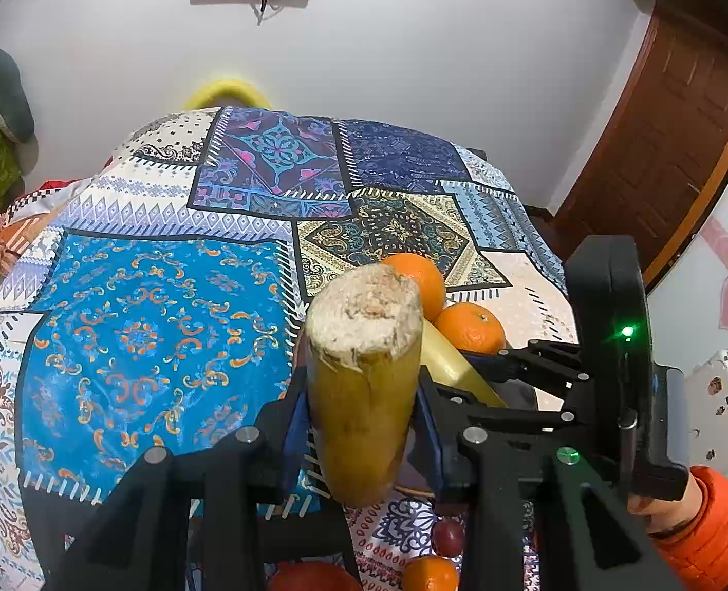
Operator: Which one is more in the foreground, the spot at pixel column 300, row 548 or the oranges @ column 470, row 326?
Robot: spot at pixel column 300, row 548
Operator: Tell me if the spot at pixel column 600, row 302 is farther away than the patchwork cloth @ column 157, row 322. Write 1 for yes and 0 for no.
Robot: 0
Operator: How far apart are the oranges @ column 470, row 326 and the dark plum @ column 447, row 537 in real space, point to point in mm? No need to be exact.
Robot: 153
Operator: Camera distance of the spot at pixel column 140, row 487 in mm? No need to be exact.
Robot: 50
